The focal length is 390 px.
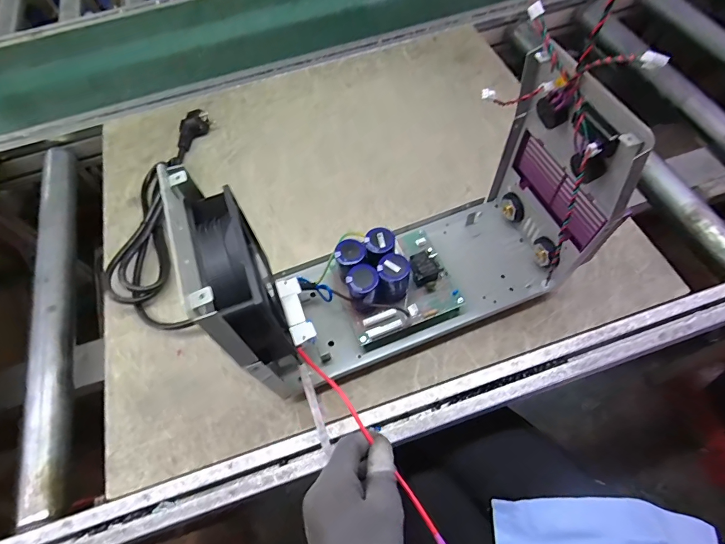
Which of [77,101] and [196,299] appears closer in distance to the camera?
[196,299]

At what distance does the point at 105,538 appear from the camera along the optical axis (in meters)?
0.391

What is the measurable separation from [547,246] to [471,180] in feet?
0.540

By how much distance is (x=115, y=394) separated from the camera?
0.457 metres

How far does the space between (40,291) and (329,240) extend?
412 millimetres

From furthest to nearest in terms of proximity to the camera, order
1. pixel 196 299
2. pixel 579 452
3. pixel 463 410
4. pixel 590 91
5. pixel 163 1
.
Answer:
pixel 579 452 > pixel 163 1 > pixel 463 410 > pixel 590 91 > pixel 196 299

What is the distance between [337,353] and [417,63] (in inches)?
20.98

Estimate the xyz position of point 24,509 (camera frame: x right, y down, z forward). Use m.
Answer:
(-0.366, 0.257, 0.420)

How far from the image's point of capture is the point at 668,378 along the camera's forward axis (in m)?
1.001

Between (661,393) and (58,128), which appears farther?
(661,393)

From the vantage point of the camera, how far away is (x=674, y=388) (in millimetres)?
1004

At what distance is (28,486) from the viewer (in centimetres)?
42.9

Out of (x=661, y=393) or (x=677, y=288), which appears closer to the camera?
(x=677, y=288)

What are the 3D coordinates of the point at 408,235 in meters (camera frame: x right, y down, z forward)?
(0.058, -0.047, 0.496)

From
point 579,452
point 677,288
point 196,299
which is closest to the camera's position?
point 196,299

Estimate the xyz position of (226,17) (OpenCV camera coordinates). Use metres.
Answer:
(-0.286, -0.536, 0.816)

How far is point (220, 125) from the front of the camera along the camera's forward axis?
0.659 m

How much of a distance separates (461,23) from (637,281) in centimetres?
58.4

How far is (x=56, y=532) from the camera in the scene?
1.302 ft

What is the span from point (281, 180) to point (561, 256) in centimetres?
40.8

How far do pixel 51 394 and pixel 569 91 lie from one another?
65.2cm

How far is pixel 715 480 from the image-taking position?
1.017m

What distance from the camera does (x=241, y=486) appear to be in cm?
40.5
